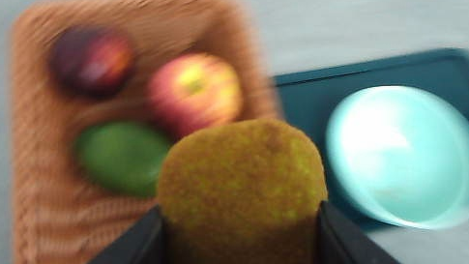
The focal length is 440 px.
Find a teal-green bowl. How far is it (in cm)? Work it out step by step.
Pixel: (408, 159)
Edges: (407, 87), (407, 225)
Size in pixels = 225 - 87 = 138 px
True size ≈ 12.1 cm
Depth = focal length × true size / size in pixels = 440 × 12.1 / 138 = 38.6 cm
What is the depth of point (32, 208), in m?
0.299
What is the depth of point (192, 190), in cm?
10.8
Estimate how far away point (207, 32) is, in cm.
41.7
